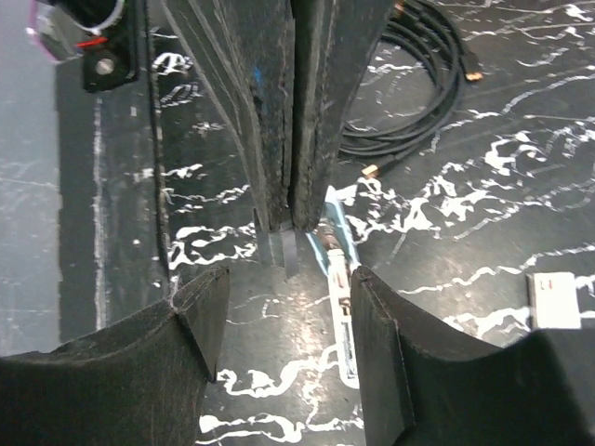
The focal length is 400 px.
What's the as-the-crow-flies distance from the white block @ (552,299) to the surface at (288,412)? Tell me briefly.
Just about 22.8 cm.

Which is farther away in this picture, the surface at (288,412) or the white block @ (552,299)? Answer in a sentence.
I think the surface at (288,412).

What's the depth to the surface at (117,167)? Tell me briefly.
Maybe 44.3 cm.

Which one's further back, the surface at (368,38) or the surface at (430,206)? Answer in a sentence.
The surface at (430,206) is farther.

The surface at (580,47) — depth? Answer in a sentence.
The surface at (580,47) sits about 34.0 cm away.

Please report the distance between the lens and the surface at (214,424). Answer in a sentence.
It's about 35.6 cm away.

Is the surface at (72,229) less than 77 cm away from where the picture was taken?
yes

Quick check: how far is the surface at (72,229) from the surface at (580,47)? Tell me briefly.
Somewhere around 52.3 cm.

